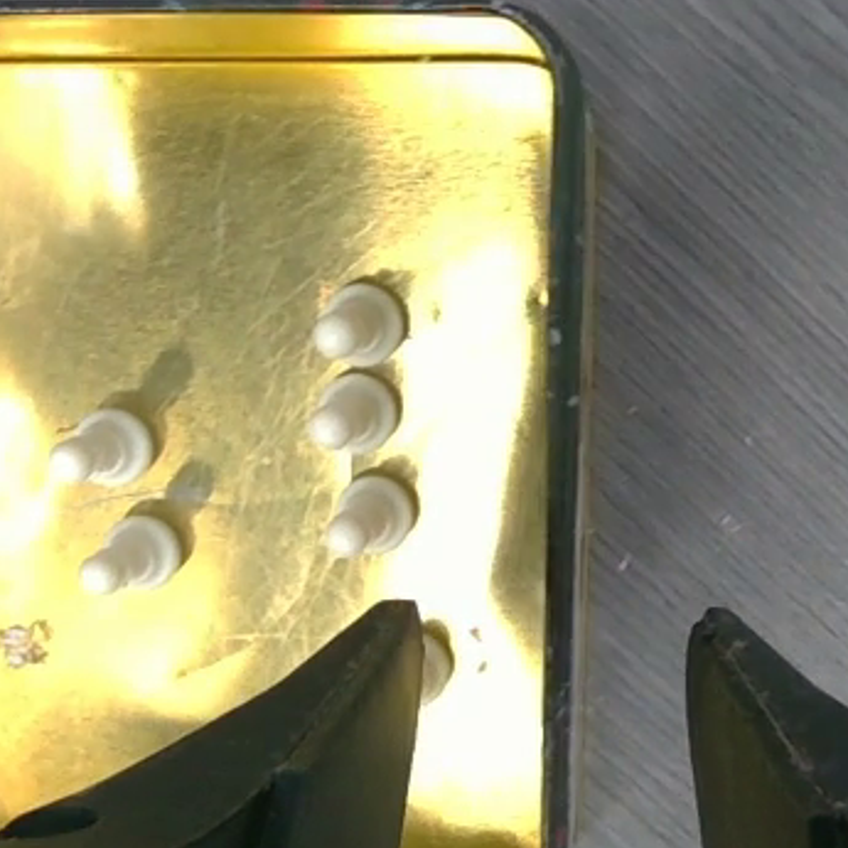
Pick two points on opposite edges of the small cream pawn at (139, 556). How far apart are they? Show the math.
Physical size: about 1.9 cm
Edges: (109, 593), (165, 525)
Size in the image = sqrt((165 - 109)^2 + (593 - 525)^2) = 88 px
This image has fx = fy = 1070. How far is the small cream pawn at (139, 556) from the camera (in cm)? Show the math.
Distance = focal length * physical size / size in the image = 1070 * 1.9 / 88 = 23.1 cm
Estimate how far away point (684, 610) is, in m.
0.220
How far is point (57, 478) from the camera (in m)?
0.224
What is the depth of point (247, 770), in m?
0.085
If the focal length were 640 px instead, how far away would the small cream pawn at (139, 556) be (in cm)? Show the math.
Distance = focal length * physical size / size in the image = 640 * 1.9 / 88 = 13.8 cm
